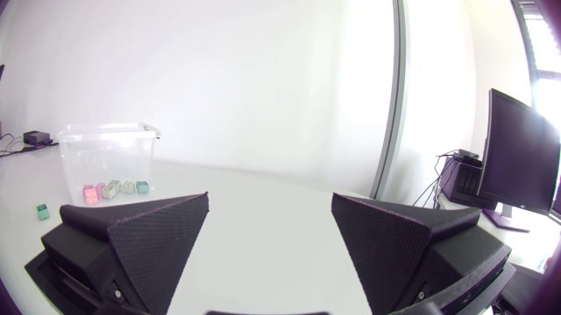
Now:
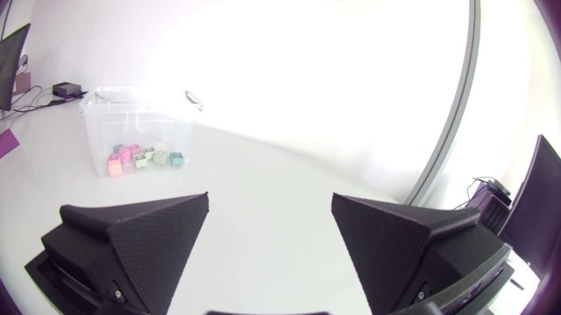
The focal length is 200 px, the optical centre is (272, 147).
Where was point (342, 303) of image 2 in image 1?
[321, 284]
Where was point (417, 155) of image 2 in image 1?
[373, 149]
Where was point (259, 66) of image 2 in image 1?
[206, 98]
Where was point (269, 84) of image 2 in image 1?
[218, 113]
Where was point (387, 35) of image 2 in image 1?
[318, 47]
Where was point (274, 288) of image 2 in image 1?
[247, 280]
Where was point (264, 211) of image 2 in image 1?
[228, 219]
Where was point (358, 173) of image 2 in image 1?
[319, 180]
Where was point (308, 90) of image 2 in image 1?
[254, 112]
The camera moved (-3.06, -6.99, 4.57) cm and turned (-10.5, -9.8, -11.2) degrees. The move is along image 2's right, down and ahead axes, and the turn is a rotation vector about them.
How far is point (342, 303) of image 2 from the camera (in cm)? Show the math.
Same point in image 1: (321, 284)
Lens distortion: too large to triangulate
Depth by eye ≈ 24.3 cm
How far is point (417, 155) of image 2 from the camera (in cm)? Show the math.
Same point in image 1: (373, 149)
Lens distortion: too large to triangulate
Depth by eye ≈ 75.9 cm
